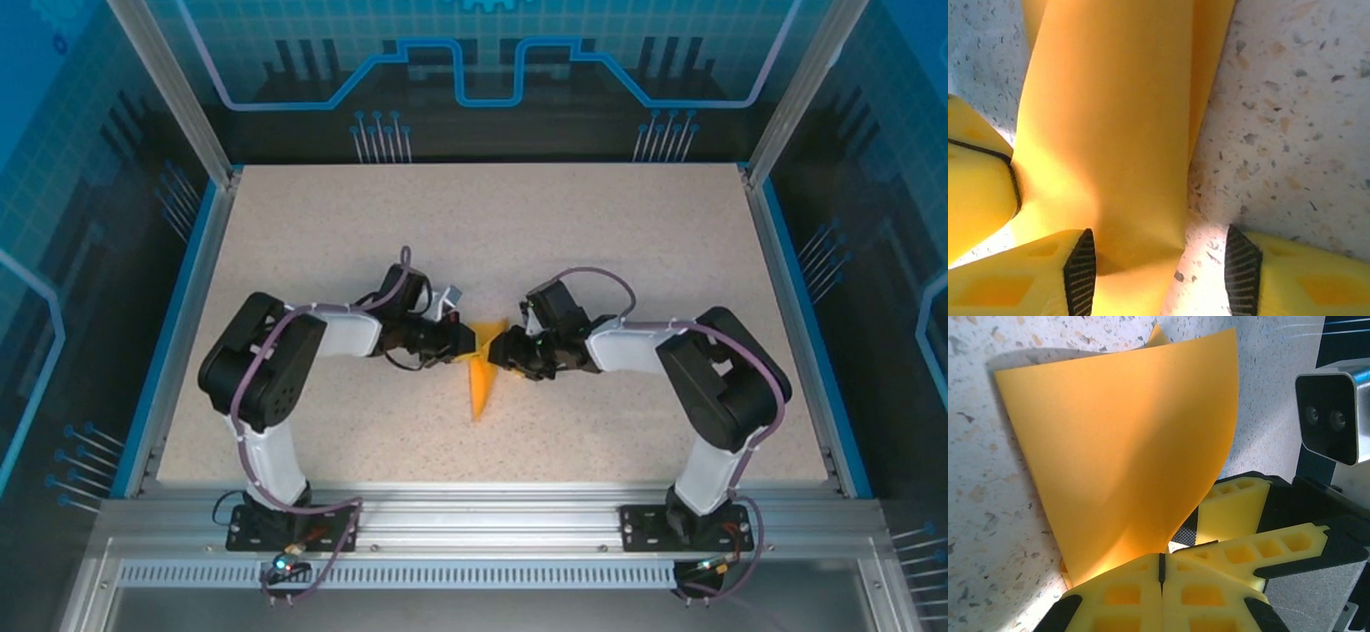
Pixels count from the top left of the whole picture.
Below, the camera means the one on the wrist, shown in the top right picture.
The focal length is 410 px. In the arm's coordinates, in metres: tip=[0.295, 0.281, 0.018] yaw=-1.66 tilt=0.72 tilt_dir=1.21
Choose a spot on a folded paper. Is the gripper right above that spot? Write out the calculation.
Folded paper: at (1125, 73)
Going straight down, the gripper lands at: (1180, 236)
Gap right in the image ≈ -0.013 m
Gap up in the image ≈ 0.039 m
Image right, in the arm's axes = (cos(yaw), sin(yaw)) = (cos(-1.66), sin(-1.66)) = (-0.089, -0.996)
Image up, in the arm's axes = (-sin(yaw), cos(yaw)) = (0.996, -0.089)
Move = gap right × image right + gap up × image up = -0.013 × (-0.089, -0.996) + 0.039 × (0.996, -0.089) = (0.040, 0.009) m
Goal = tip + move = (0.295, 0.281) + (0.040, 0.009) = (0.335, 0.290) m
Distance to move = √(0.040² + 0.009²) = 0.041 m
Lined up (within 0.02 m)? 0.041 ≥ 0.02, so no
